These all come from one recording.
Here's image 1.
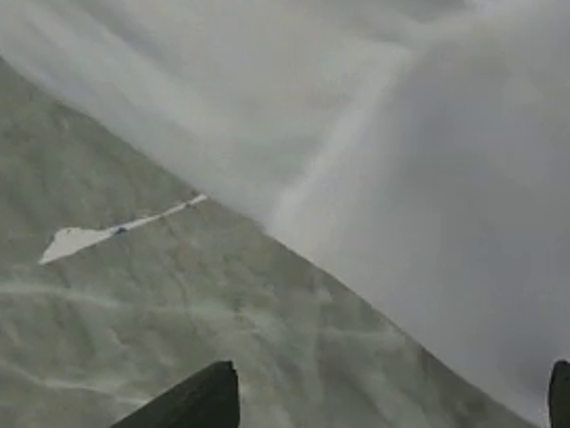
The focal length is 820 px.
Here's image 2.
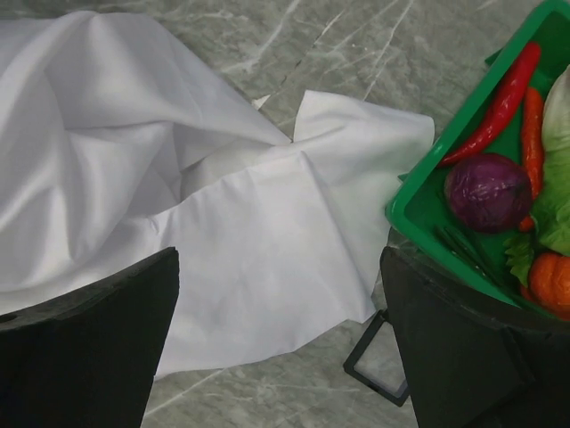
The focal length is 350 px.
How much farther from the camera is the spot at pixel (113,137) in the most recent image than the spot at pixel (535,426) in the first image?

4.9cm

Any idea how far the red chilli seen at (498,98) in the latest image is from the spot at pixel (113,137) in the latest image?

roughly 33.9cm

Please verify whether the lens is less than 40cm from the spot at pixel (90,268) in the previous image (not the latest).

yes

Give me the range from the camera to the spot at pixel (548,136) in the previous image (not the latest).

roughly 15.3cm

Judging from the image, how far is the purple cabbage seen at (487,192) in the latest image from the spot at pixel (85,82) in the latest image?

roughly 31.9cm

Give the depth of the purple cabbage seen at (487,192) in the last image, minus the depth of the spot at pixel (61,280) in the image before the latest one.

7.3cm

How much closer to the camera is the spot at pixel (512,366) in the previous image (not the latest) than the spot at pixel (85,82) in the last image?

5.1cm

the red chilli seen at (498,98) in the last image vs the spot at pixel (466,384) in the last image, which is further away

the red chilli seen at (498,98) in the last image

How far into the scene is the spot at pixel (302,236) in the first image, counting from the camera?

roughly 18.2cm

